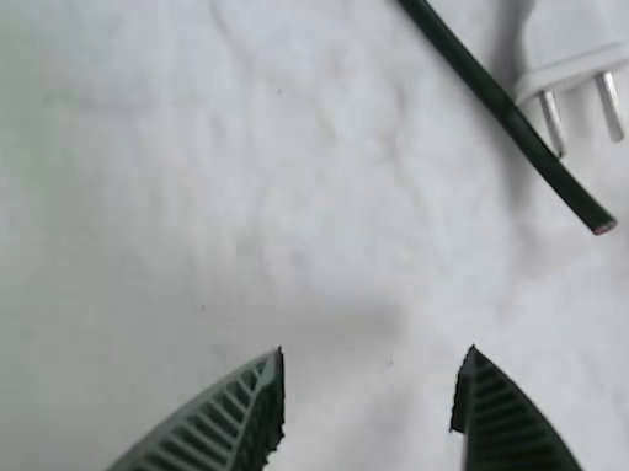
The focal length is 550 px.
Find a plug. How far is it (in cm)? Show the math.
Location: (568, 49)
Edge pixels: (519, 62), (622, 65)
Apparent size = √((622 − 519)² + (65 − 62)²) = 103 px
True size ≈ 2.2 cm
Distance = focal length × true size / apparent size = 550 × 2.2 / 103 = 11.7 cm
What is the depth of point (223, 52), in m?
0.140
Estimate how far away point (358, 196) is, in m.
0.139
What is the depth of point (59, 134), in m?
0.151
